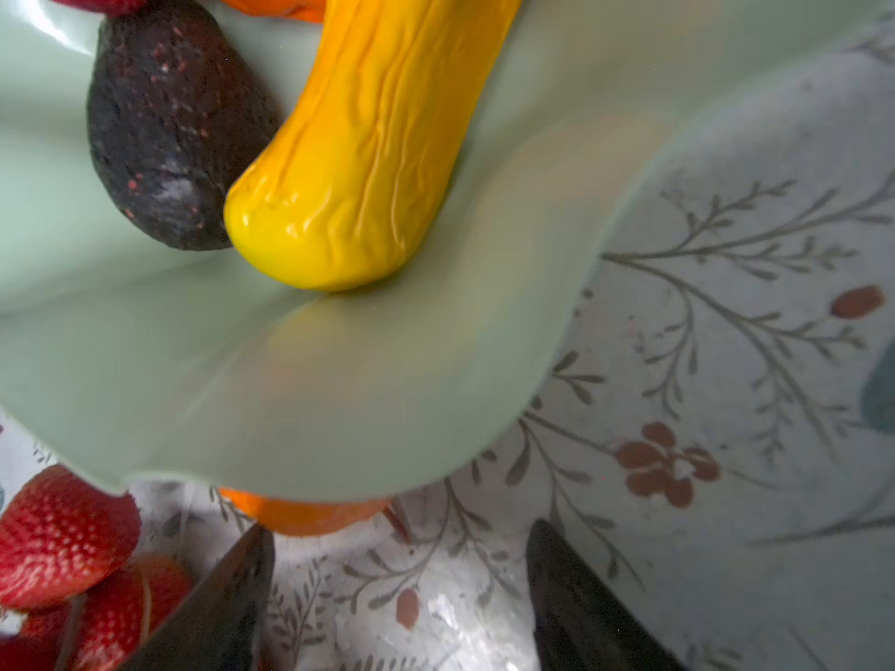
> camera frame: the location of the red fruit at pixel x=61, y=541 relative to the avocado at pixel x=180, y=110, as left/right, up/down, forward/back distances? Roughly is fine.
41mm to the left; 108mm down; 12mm forward
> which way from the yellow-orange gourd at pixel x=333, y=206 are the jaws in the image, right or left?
right
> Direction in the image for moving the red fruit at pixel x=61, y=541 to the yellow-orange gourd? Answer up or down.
up
